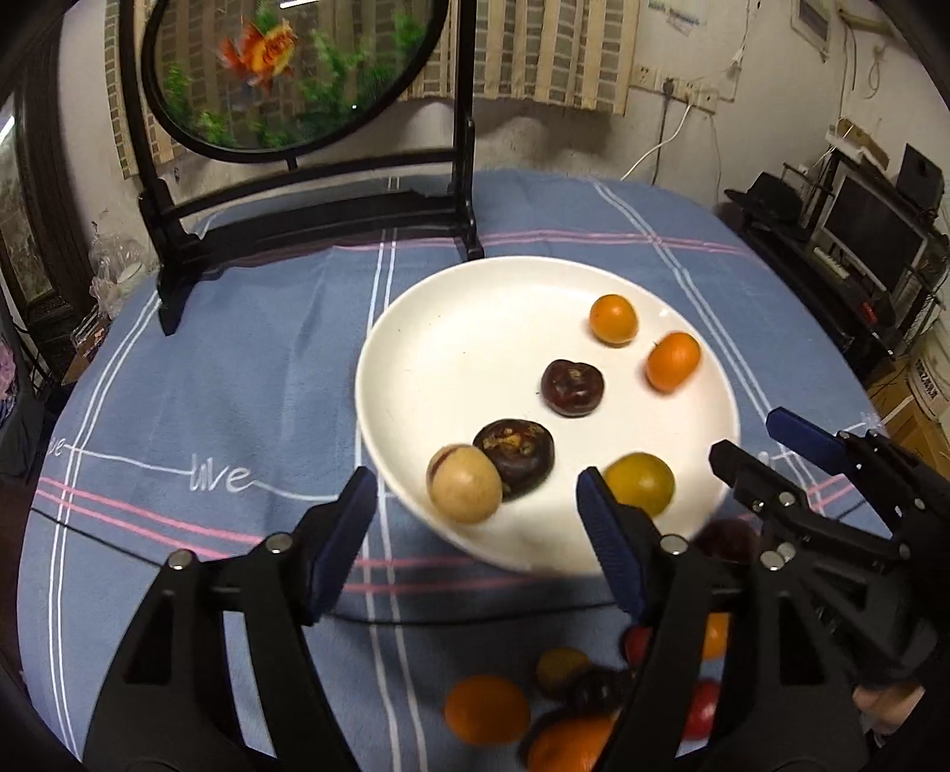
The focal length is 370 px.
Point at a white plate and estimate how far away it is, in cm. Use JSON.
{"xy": [464, 333], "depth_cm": 27.3}
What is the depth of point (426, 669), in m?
0.14
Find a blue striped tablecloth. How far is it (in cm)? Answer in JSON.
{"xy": [238, 369], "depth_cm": 25.0}
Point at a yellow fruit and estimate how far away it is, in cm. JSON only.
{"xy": [640, 483], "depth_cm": 16.6}
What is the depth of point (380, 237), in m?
0.38
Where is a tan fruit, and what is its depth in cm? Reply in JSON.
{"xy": [465, 492], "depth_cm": 15.4}
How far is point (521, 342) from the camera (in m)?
0.27
